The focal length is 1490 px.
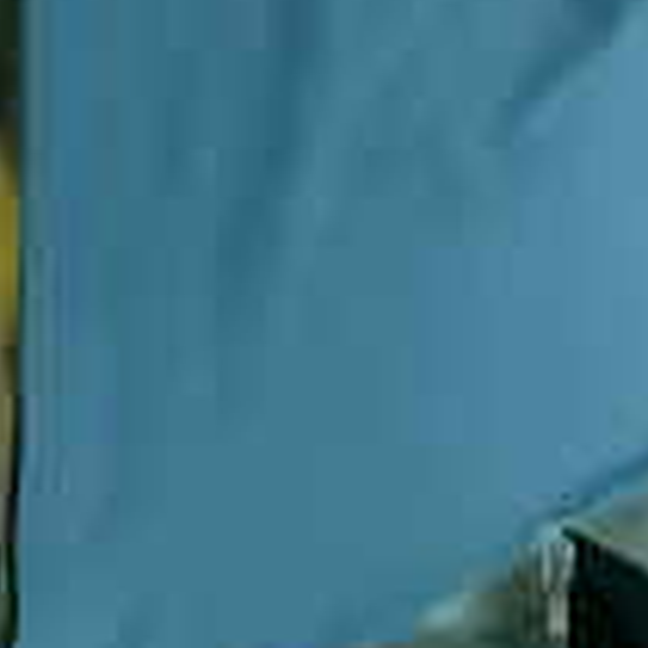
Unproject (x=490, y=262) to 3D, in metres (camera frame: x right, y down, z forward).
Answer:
(0.051, -0.019, 0.457)

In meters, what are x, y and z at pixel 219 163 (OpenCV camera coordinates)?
(-0.025, -0.038, 0.354)

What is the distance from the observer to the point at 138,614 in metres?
0.384

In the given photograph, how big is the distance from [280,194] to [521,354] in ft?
0.474

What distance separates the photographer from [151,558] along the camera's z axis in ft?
1.249

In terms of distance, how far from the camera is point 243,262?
14.61 inches

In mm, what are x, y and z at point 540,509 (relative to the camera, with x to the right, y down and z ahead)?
(77, 67, 534)

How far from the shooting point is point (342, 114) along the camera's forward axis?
383 mm

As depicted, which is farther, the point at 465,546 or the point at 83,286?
the point at 465,546

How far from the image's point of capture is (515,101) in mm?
441

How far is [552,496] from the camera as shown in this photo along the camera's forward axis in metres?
0.539

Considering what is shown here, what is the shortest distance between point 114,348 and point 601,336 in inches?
9.24

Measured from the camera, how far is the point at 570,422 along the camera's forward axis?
1.744 ft

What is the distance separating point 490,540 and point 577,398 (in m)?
0.060

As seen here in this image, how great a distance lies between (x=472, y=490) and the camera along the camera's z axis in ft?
1.615

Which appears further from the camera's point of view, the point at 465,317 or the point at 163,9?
the point at 465,317

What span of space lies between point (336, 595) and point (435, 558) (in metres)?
0.049

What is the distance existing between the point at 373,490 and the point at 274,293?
0.091m

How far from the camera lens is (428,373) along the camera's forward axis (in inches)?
17.73

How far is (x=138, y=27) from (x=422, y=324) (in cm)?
14.9
